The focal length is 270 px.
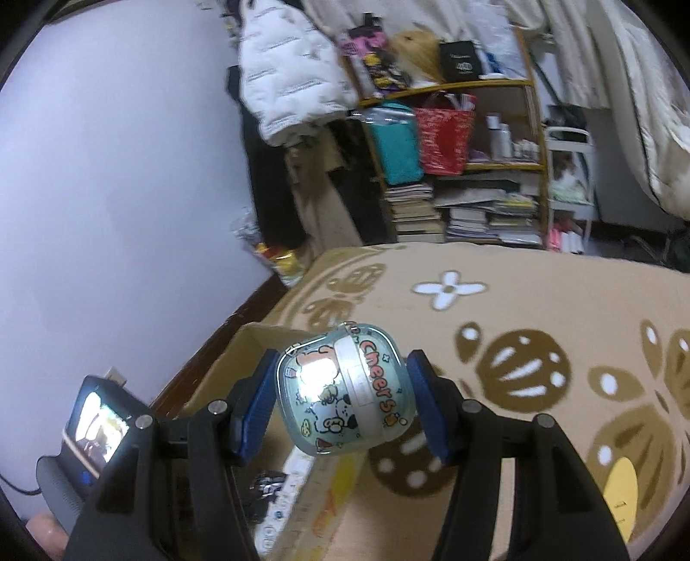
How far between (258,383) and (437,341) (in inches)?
10.71

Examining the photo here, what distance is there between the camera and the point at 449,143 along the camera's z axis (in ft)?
2.562

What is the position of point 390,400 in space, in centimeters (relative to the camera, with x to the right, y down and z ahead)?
(1.7, 4.3, 9.2)

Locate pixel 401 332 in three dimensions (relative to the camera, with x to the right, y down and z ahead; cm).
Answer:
(7.6, 6.2, 34.7)

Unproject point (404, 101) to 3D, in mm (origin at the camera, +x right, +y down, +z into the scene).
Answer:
(227, -701, 818)

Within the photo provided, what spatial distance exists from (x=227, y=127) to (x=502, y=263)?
4.059ft

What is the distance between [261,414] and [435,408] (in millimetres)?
59

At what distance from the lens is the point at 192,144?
891 millimetres

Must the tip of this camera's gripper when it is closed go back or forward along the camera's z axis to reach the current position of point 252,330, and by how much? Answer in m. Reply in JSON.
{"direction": "forward", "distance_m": 0.148}

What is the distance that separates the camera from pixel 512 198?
0.887 meters

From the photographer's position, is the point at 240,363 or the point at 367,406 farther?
the point at 240,363

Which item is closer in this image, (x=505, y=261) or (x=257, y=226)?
(x=505, y=261)

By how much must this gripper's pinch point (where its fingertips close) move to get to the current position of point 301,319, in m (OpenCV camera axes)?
(-0.078, 0.021, 0.331)

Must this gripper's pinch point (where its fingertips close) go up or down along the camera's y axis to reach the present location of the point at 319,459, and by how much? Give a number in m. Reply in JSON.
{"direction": "down", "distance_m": 0.076}

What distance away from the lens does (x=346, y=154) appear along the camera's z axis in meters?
1.080

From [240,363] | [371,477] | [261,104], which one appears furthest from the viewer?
[261,104]

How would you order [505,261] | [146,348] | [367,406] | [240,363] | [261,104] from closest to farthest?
[367,406]
[240,363]
[505,261]
[261,104]
[146,348]

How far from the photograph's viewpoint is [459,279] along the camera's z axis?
398 mm

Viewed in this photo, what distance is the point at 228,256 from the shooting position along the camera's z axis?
1.153m

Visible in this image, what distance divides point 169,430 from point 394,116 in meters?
1.038

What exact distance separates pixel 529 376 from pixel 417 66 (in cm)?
104.9

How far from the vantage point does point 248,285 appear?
127.2 cm

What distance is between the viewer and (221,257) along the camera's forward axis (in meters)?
1.126

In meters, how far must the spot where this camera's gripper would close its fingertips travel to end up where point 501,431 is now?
0.084

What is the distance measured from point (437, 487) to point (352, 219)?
106.5 centimetres

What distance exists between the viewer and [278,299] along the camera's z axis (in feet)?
4.594

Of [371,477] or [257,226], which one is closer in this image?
[371,477]
